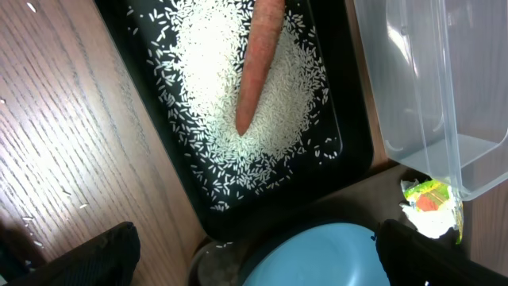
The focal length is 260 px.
How far off are the gripper fingertips from the carrot seen at (267, 23)? Roughly is fine. Tell me briefly. Answer: approx 180 mm
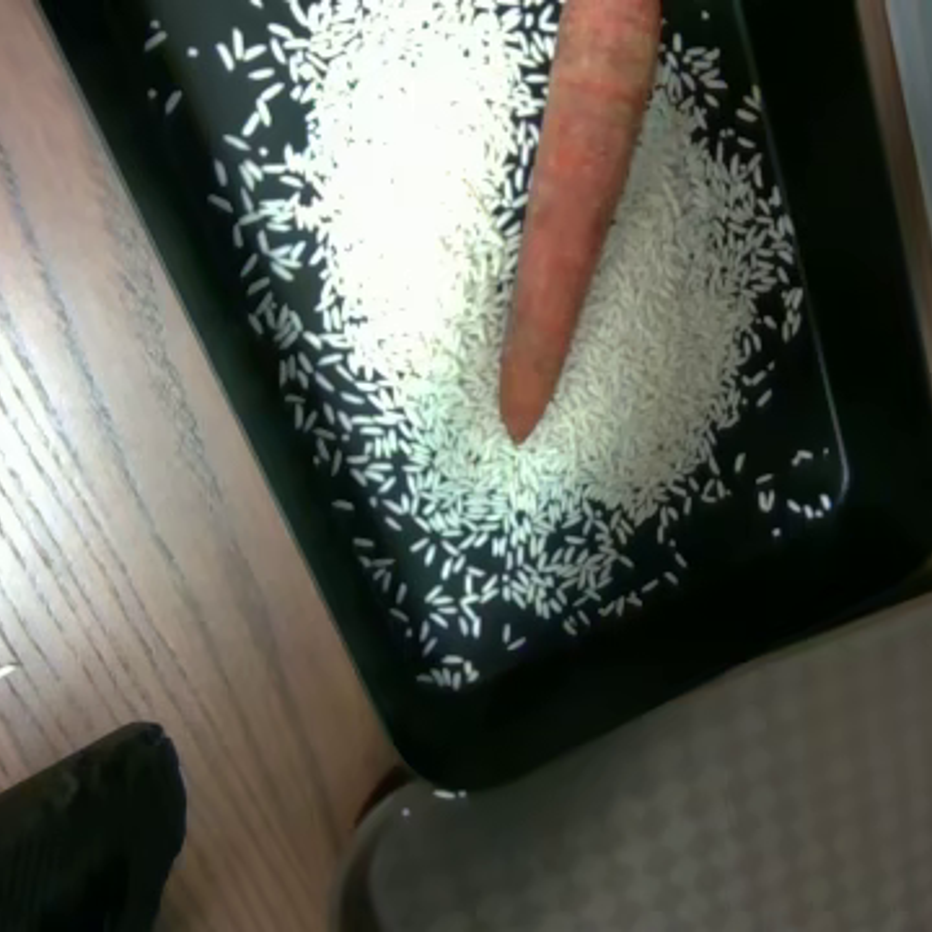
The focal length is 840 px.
How far off are the gripper fingertips from the carrot seen at (601, 76)? Roughly is fine. Tell me briefly. Answer: approx 180 mm
